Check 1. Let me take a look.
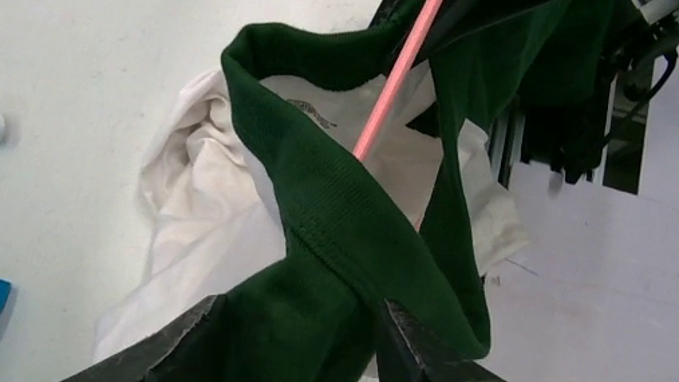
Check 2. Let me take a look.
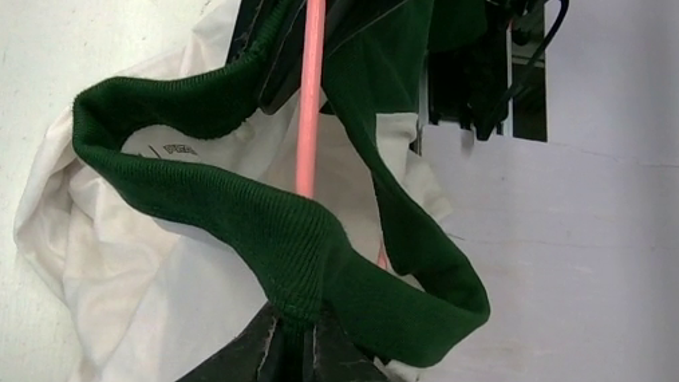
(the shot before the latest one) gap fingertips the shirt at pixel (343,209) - 3 cm
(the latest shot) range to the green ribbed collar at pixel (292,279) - 12 cm
